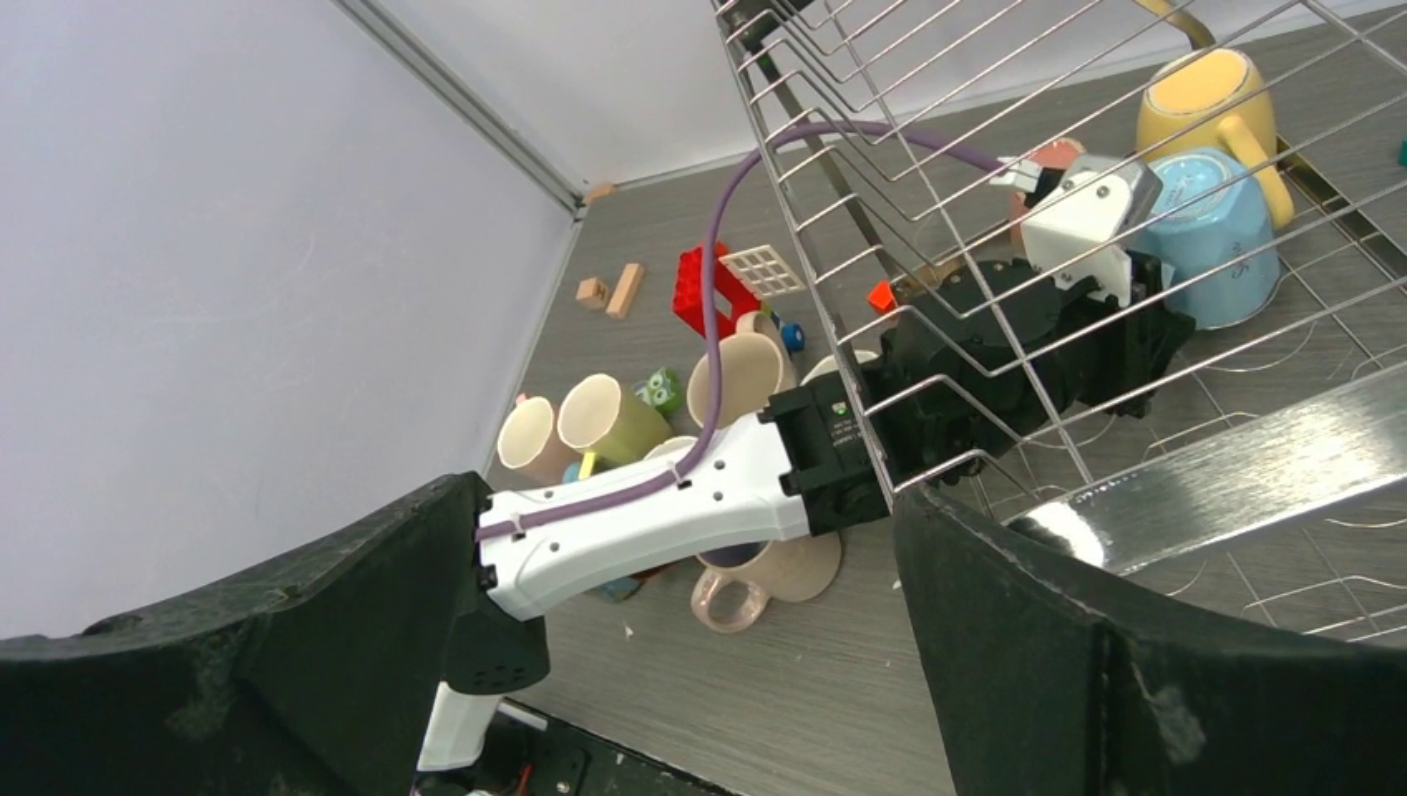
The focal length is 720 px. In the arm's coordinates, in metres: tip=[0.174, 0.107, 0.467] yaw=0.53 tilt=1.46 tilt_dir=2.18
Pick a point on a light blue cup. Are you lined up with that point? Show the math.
Light blue cup: at (1213, 231)
Spot straight below the gripper: (1070, 737)
Gap right in the picture ≈ 0.166 m
Gap up in the picture ≈ 0.238 m
Picture right, in the arm's axes = (cos(yaw), sin(yaw)) = (cos(0.53), sin(0.53)) = (0.863, 0.506)
Picture up, in the arm's axes = (-sin(yaw), cos(yaw)) = (-0.506, 0.863)
Move = gap right × picture right + gap up × picture up = 0.166 × (0.863, 0.506) + 0.238 × (-0.506, 0.863) = (0.023, 0.289) m
Goal = tip + move = (0.174, 0.107) + (0.023, 0.289) = (0.197, 0.396) m
Distance to move = √(0.023² + 0.289²) = 0.290 m
Lined up (within 0.02 m)? 0.290 ≥ 0.02, so no
